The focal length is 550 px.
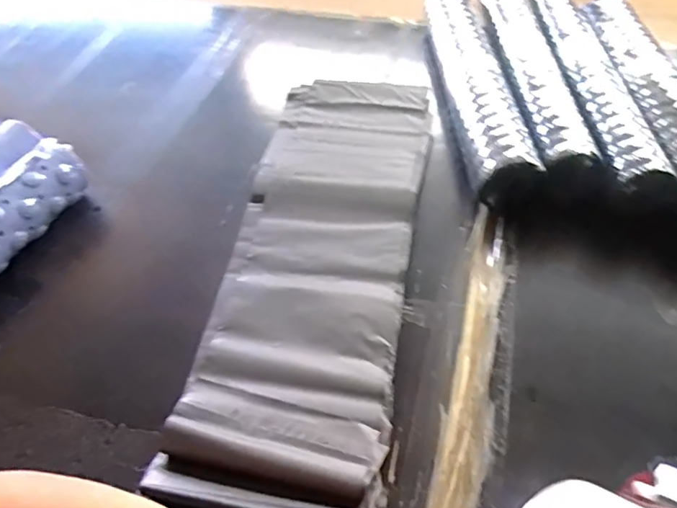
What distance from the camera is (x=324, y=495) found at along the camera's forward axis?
48.4 centimetres

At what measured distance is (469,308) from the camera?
688 millimetres

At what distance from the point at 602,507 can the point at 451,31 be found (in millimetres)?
910

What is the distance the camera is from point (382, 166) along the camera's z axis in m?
0.834

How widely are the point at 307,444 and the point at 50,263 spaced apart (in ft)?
1.673

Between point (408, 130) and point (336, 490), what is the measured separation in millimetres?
588

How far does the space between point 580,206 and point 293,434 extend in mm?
532

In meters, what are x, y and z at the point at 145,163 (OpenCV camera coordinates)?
(-0.361, -0.168, 1.042)

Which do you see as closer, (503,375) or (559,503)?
(559,503)

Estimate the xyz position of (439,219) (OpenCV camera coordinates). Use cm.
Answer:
(14.9, -5.0, 80.6)

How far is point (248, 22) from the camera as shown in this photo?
119.9 cm

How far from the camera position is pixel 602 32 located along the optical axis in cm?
102.7

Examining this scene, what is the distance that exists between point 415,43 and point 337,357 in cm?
82.6

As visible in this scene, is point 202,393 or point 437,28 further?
point 437,28

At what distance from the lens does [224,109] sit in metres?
1.135

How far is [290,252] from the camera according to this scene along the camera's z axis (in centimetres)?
73.6

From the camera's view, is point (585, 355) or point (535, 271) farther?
point (535, 271)

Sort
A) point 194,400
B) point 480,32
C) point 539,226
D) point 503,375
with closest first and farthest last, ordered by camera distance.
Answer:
point 194,400 < point 503,375 < point 539,226 < point 480,32

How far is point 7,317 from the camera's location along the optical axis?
745mm

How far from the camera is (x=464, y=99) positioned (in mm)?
903

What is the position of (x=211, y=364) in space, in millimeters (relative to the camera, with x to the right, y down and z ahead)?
(-143, 126, 616)

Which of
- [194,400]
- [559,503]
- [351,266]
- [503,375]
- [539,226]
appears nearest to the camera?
[559,503]

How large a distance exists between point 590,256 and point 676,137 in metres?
0.203
